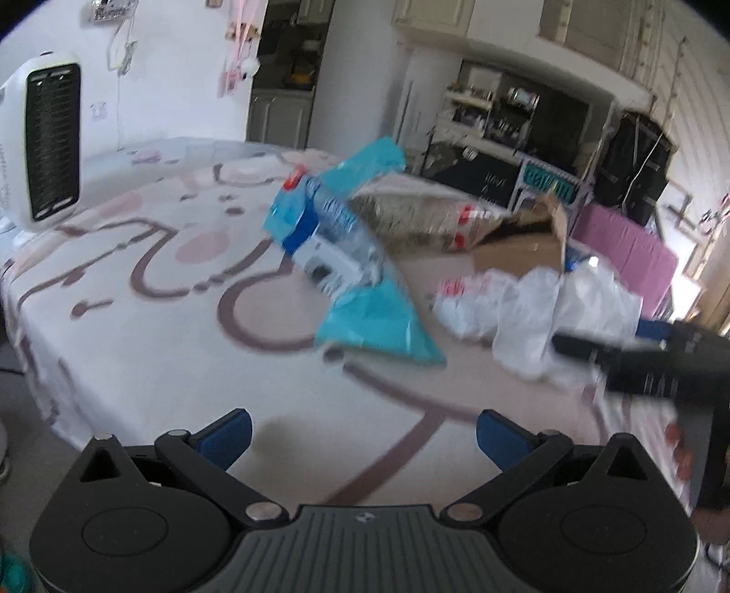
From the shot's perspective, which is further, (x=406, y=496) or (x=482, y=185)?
(x=482, y=185)

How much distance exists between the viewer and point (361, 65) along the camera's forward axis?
1.742m

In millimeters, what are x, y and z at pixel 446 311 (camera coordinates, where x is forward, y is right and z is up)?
(235, 58, 14)

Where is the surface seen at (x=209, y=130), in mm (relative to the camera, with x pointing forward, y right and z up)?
(997, -562, 737)

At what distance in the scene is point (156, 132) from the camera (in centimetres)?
79.5

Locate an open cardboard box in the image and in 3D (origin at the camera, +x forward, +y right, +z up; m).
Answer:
[525, 246], at (0.270, 0.143, 0.075)

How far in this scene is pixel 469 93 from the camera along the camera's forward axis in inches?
66.68

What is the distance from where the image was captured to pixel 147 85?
2.170 feet

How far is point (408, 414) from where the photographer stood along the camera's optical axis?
183mm

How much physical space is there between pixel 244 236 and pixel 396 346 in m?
0.205

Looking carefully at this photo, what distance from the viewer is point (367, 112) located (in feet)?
6.382

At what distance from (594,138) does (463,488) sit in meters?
2.324

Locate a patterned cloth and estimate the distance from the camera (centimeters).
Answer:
(151,329), 19.4 centimeters

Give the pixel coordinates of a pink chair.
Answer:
(625, 260)

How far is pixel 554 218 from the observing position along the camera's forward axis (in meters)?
0.262

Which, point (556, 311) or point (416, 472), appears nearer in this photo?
point (416, 472)

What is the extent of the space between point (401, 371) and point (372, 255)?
80 mm

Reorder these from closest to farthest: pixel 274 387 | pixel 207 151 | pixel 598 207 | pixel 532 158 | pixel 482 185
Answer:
pixel 274 387
pixel 207 151
pixel 598 207
pixel 532 158
pixel 482 185

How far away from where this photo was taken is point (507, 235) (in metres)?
0.293

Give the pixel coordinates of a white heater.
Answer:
(41, 146)

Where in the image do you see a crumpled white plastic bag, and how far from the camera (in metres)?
[548, 311], 0.214 metres

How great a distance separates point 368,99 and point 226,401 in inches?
92.01
